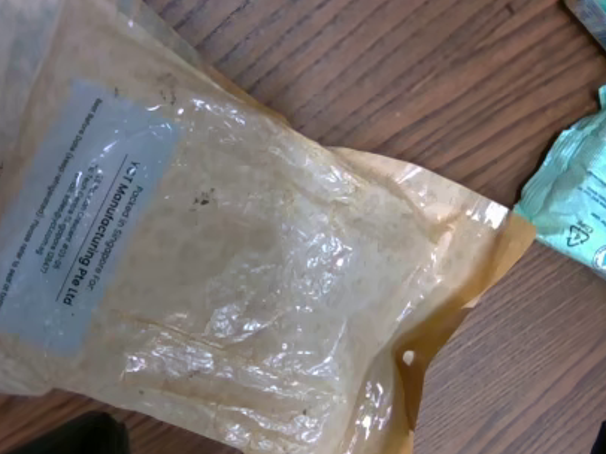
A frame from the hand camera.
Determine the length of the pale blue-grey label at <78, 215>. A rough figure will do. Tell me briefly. About 3 inches.
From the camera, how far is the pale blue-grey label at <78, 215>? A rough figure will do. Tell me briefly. Somewhere near 6 inches.
